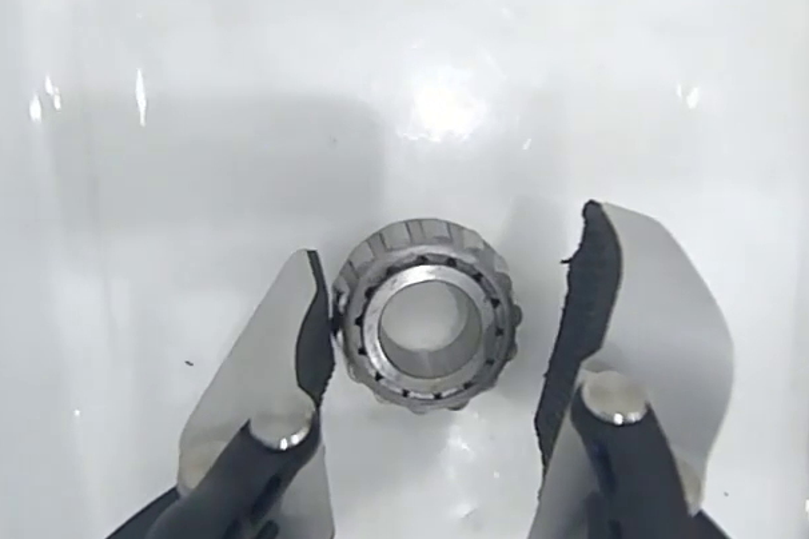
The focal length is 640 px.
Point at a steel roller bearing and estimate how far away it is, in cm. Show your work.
Pixel: (425, 304)
Endpoints: (420, 219), (436, 408)
Size in pixels = sqrt((436 - 420)**2 + (408 - 219)**2) = 190 px
Real size ~ 3.7 cm
Depth = focal length * real size / size in pixels = 640 * 3.7 / 190 = 12.5 cm
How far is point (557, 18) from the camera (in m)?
0.128
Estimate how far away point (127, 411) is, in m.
0.136
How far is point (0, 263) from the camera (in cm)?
12.9
